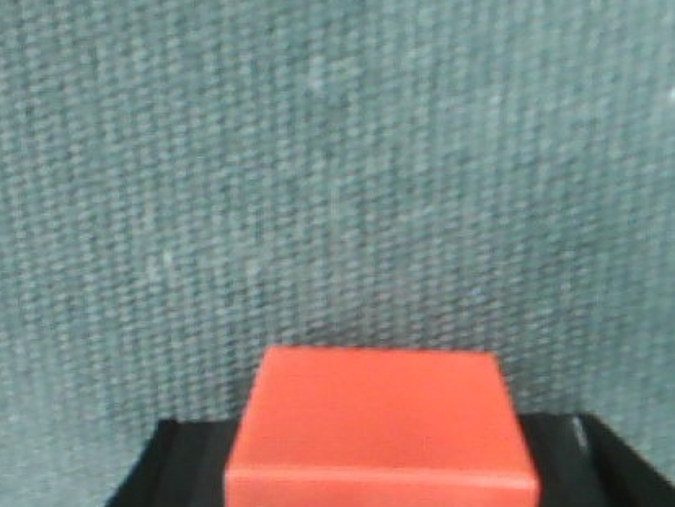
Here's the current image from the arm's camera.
the surface at (263, 170) camera range = 11 cm
the surface at (589, 136) camera range = 10 cm
the surface at (172, 260) camera range = 11 cm
the surface at (551, 300) camera range = 11 cm
the surface at (147, 194) camera range = 11 cm
the surface at (20, 447) camera range = 13 cm
the surface at (423, 268) camera range = 11 cm
